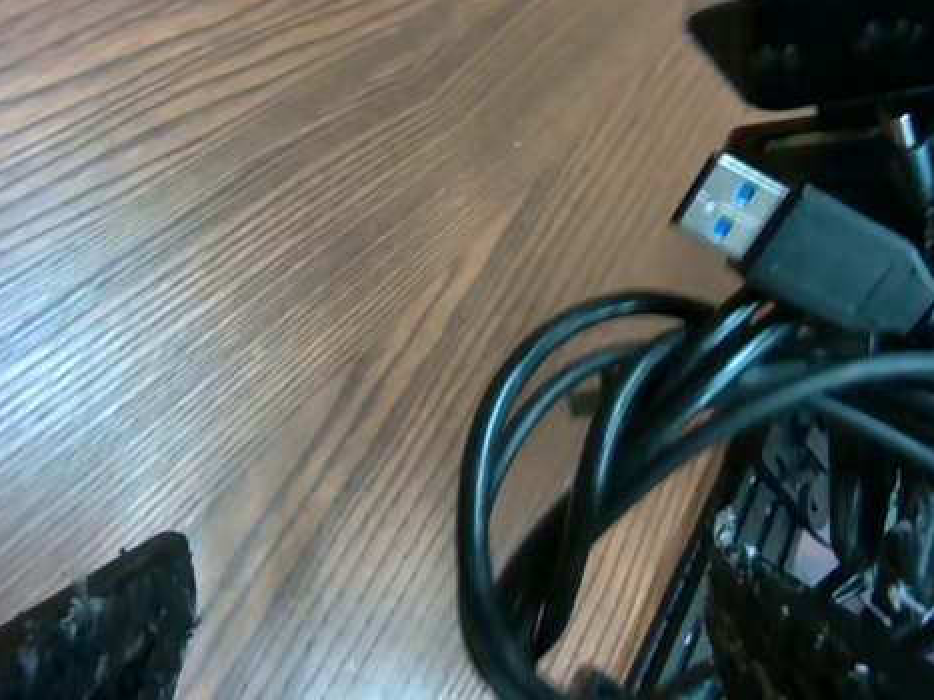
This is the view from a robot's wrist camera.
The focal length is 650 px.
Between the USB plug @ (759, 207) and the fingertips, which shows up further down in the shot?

the fingertips

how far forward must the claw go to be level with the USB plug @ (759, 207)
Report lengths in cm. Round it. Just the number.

5

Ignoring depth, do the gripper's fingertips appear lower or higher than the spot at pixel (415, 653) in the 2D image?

higher

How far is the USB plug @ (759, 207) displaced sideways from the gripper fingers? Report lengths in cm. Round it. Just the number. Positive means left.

-6

